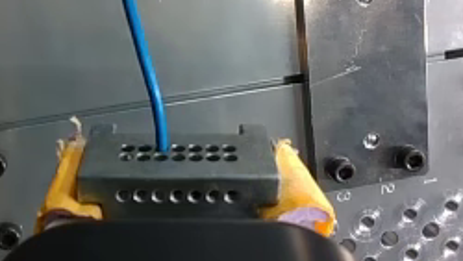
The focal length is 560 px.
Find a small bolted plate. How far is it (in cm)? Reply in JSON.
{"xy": [356, 60], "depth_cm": 22.8}
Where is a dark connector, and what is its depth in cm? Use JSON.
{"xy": [176, 169], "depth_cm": 11.2}
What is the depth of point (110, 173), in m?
0.110
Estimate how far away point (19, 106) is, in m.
0.218
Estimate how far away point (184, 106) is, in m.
0.226
